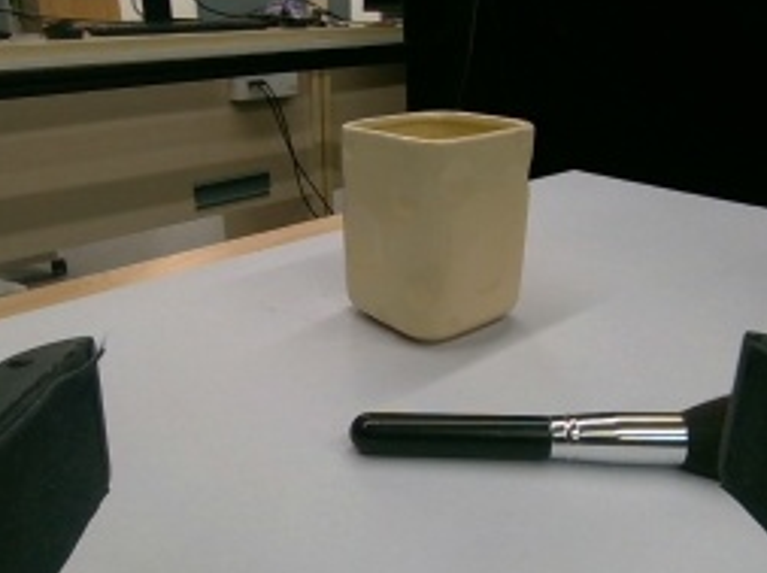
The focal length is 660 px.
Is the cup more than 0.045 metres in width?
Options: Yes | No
Yes
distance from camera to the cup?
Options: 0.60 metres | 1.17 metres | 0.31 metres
0.31 metres
